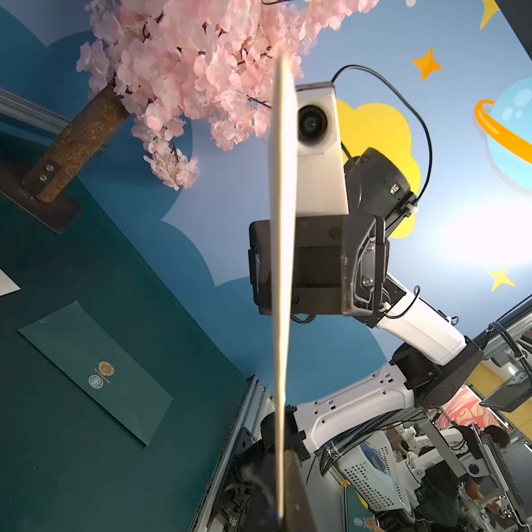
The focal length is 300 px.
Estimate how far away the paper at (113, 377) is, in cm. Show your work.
Real size ≈ 21.4 cm
Edges: (47, 316), (160, 420)
Size in the image = √((160 - 47)² + (420 - 316)²) = 154 px
Depth = focal length · real size / size in the image = 300 · 21.4 / 154 = 41.7 cm
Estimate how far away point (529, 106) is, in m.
0.633
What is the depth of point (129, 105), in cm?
45.8
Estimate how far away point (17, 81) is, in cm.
51.9
